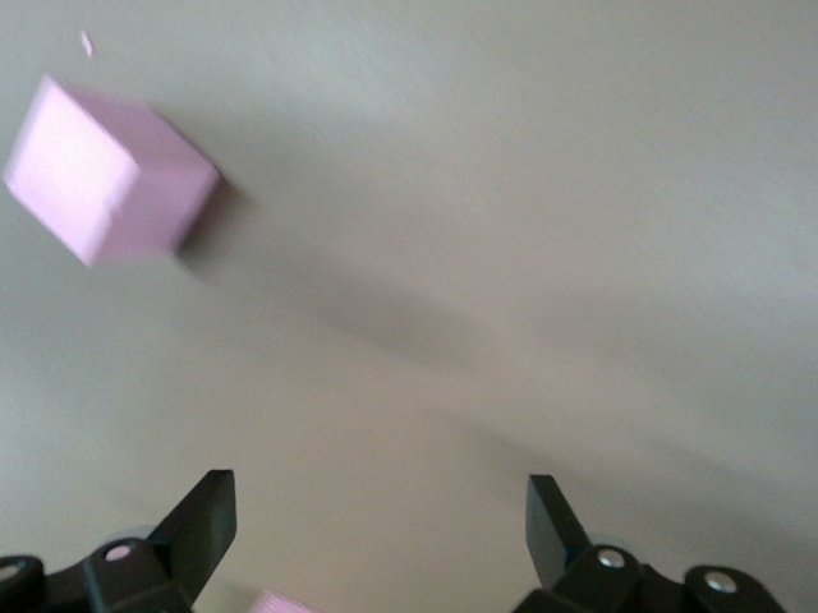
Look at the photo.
lateral and vertical gripper move to the pink block at [100, 169]:
13.8 centimeters left; 12.4 centimeters up
the pink block at [100, 169] forward offset from the gripper tips along the gripper's axis:
7.9 centimeters
